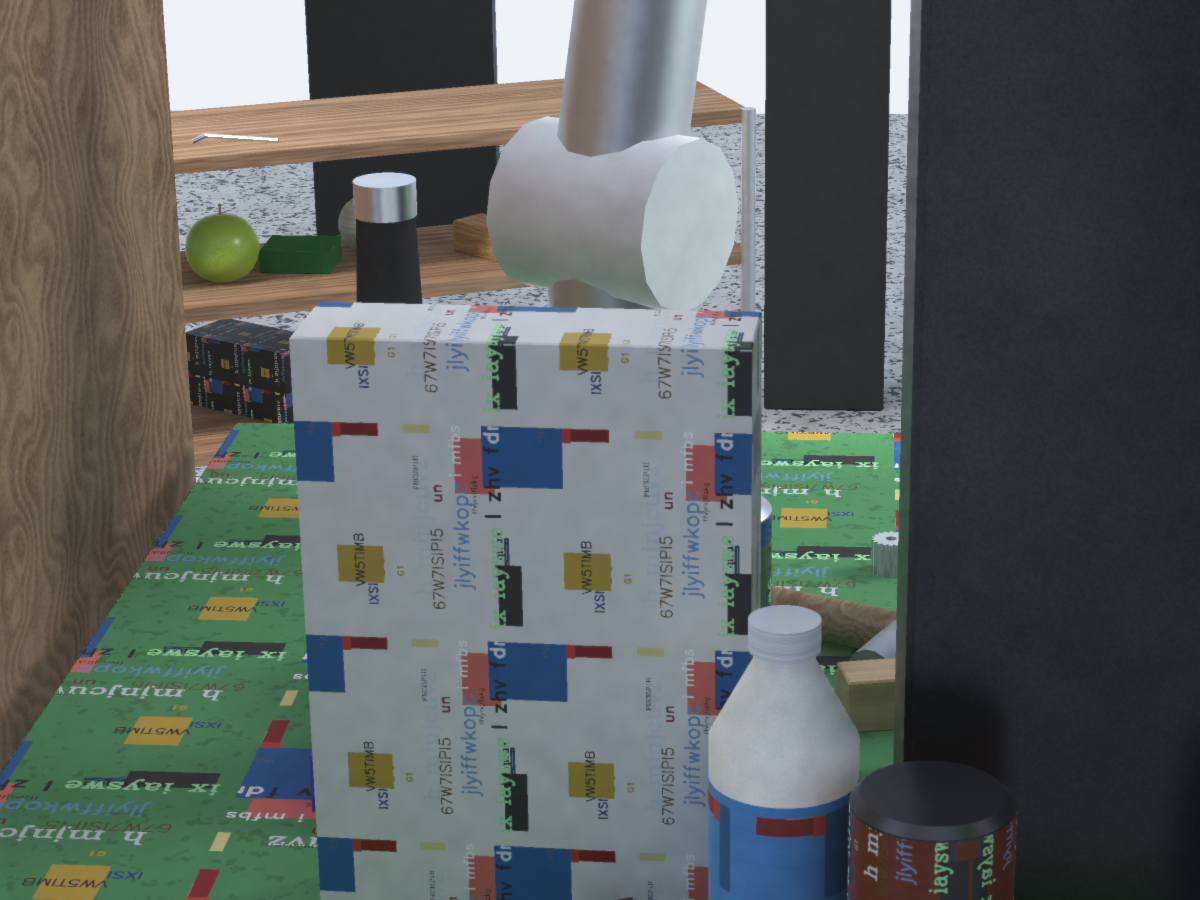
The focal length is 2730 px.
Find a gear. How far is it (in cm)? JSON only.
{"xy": [884, 554], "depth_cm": 160.6}
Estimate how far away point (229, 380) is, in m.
2.630
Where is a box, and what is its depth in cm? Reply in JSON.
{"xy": [522, 591], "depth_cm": 116.4}
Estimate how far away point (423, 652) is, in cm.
117.9
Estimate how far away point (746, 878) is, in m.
1.124
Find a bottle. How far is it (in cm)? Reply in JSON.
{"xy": [781, 770], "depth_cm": 110.2}
